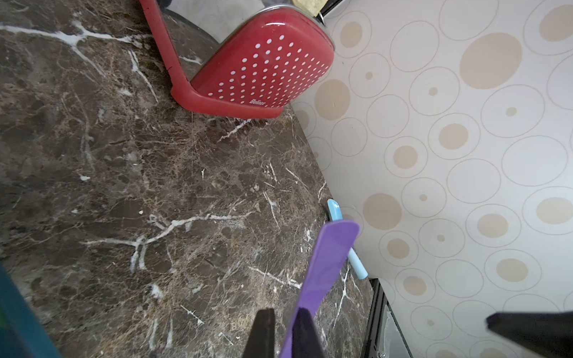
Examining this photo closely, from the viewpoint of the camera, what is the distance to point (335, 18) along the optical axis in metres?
0.663

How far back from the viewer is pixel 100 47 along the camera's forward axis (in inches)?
11.13

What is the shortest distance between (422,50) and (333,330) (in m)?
0.626

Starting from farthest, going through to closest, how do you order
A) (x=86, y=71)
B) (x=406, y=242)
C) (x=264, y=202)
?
1. (x=406, y=242)
2. (x=264, y=202)
3. (x=86, y=71)

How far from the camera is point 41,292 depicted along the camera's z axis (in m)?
0.172

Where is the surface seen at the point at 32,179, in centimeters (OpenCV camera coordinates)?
(-20.8, 0.0, 19.1)

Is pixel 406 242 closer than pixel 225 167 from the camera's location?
No

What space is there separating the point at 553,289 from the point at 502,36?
0.556 meters

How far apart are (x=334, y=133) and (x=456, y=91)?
0.994ft

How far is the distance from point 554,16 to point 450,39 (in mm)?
172

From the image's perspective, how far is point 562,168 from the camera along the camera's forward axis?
0.528 metres

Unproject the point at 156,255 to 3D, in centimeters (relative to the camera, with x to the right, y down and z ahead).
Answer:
(-13.6, 7.6, 24.8)

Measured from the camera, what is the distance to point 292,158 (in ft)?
1.895

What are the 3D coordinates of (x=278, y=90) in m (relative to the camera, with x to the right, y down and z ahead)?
(-0.014, -0.145, 0.423)

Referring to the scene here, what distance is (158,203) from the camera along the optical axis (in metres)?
0.270

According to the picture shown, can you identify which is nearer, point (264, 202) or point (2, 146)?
point (2, 146)

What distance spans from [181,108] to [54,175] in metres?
0.180

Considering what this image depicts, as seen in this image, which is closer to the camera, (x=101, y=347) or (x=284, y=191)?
(x=101, y=347)

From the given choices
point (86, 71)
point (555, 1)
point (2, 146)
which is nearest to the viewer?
point (2, 146)

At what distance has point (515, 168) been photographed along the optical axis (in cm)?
56.0

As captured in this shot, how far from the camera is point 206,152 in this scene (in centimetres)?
35.7

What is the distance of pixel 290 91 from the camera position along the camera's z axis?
0.459 metres

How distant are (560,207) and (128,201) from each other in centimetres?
82.5
